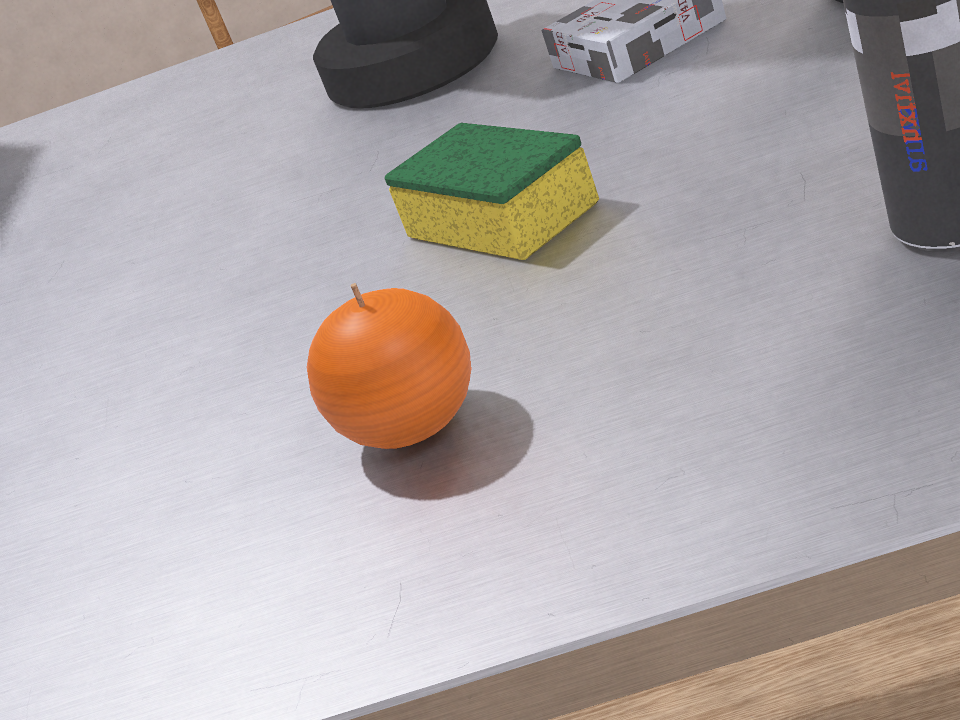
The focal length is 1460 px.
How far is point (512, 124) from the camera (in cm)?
86.3
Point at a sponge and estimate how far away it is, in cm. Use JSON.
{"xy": [493, 189], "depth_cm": 70.1}
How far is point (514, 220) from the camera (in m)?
0.702
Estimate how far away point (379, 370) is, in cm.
57.1
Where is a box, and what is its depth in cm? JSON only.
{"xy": [626, 34], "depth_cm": 85.4}
